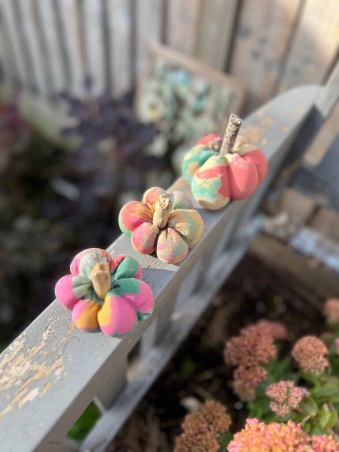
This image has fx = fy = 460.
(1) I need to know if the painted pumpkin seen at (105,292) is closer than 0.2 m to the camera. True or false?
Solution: False.
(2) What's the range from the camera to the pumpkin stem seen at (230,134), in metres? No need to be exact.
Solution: 0.39 m.
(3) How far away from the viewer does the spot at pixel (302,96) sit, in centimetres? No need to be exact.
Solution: 51 cm.
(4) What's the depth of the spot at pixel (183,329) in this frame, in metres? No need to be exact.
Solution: 0.59 m.
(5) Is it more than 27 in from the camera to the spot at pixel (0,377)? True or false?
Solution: False.
